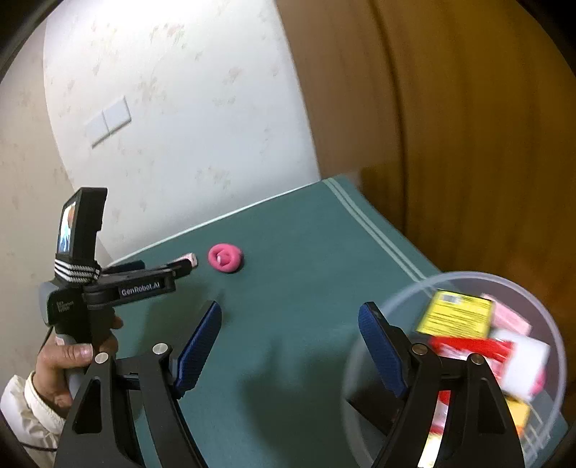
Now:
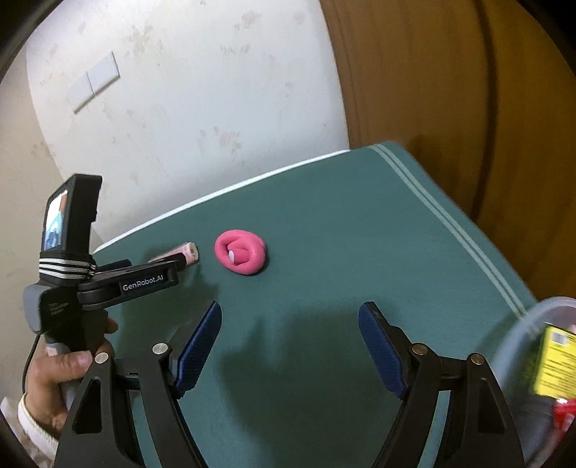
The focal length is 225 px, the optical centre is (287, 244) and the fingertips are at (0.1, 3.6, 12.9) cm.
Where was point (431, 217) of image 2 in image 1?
[361, 229]
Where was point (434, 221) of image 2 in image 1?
[364, 232]
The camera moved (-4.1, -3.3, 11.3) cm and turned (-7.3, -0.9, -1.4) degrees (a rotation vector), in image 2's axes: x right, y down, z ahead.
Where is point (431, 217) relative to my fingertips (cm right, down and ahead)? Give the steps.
Match in image 1: (361, 229)
Lens distortion: too large to triangulate
Depth ≈ 20.9 cm
Right of the camera ≈ 15.9 cm
Down from the camera ≈ -3.0 cm
From the fingertips = (right, down, depth) - fingertips = (15.9, -3.0, 20.9) - (0.1, 3.6, 12.9) = (15.8, -6.6, 8.0) cm
Between the fingers? no
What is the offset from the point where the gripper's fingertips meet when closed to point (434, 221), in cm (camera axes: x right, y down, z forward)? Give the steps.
Match in image 1: (364, 232)
Lens distortion: too large to triangulate
Depth ≈ 20.5 cm
Right of the camera ≈ 15.9 cm
Down from the camera ≈ -2.4 cm
From the fingertips = (right, down, depth) - fingertips = (15.9, -2.4, 20.5) - (0.1, 3.6, 12.9) = (15.8, -6.0, 7.6) cm
Between the fingers? no
